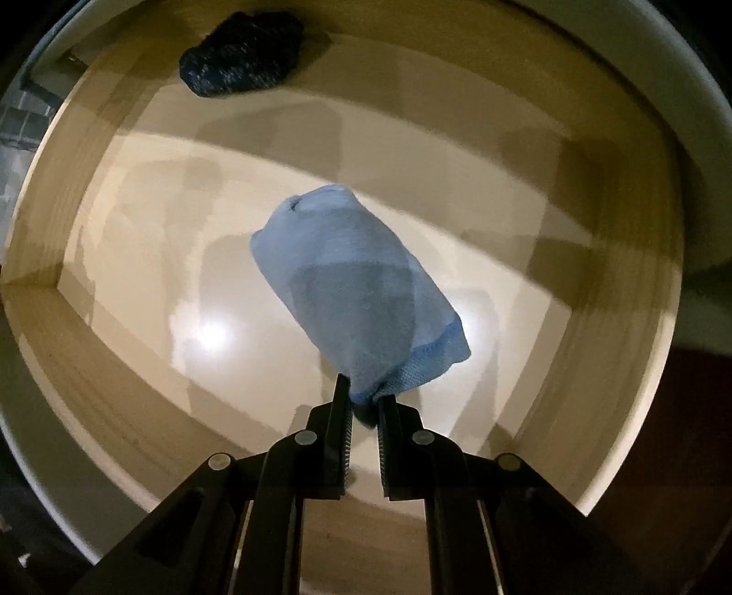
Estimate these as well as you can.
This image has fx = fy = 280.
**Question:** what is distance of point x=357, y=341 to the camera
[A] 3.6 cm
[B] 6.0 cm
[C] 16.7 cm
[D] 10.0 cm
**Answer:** D

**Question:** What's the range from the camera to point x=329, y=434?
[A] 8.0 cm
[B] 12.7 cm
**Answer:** A

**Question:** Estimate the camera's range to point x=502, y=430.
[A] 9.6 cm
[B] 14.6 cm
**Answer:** B

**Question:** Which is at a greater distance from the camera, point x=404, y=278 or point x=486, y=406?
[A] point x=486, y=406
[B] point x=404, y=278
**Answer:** A

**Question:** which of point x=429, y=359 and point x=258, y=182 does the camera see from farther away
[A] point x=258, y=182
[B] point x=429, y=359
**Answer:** A

